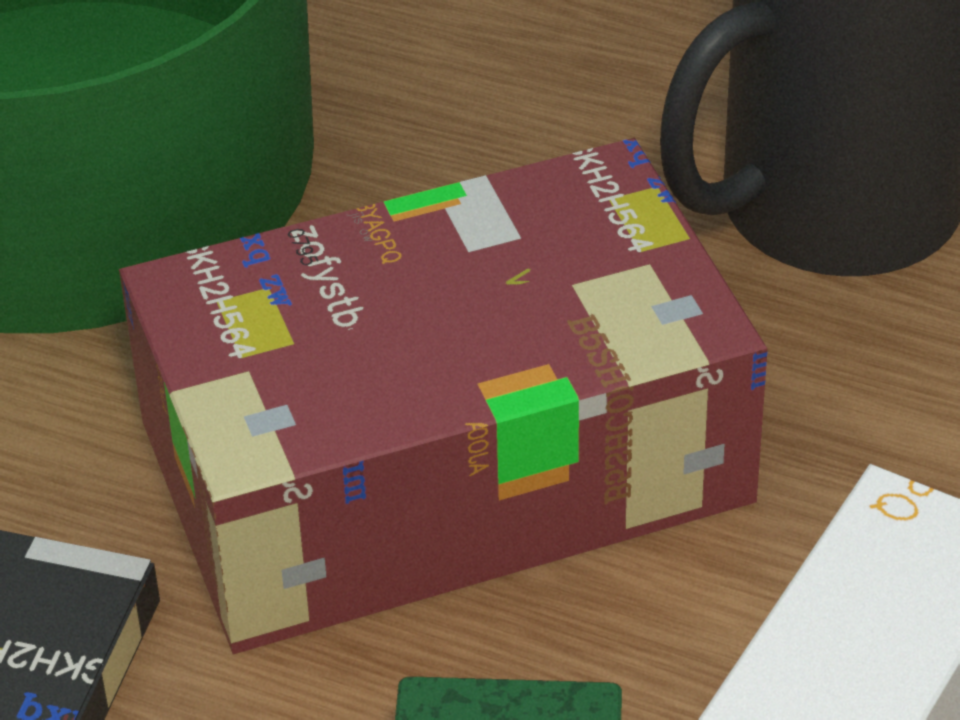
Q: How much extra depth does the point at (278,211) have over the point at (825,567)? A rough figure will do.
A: 340 millimetres
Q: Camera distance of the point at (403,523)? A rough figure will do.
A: 753 millimetres
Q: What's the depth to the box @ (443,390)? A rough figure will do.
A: 748 millimetres
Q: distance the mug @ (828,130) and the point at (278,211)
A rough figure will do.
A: 177 millimetres
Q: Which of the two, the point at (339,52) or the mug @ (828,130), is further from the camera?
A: the point at (339,52)
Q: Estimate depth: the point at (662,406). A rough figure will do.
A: 758 millimetres
